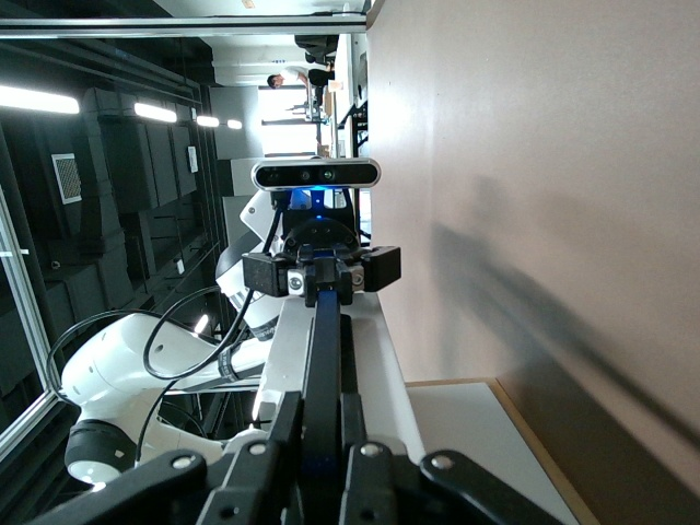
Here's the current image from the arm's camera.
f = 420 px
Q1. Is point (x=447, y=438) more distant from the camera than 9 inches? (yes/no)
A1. Yes.

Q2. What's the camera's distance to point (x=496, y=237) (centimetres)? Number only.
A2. 39.5

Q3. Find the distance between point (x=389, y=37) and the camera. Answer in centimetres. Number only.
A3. 89.3

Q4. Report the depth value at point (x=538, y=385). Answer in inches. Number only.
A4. 12.7

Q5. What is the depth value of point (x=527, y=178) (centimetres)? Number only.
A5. 32.6

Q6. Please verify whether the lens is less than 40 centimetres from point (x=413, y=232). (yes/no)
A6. No.

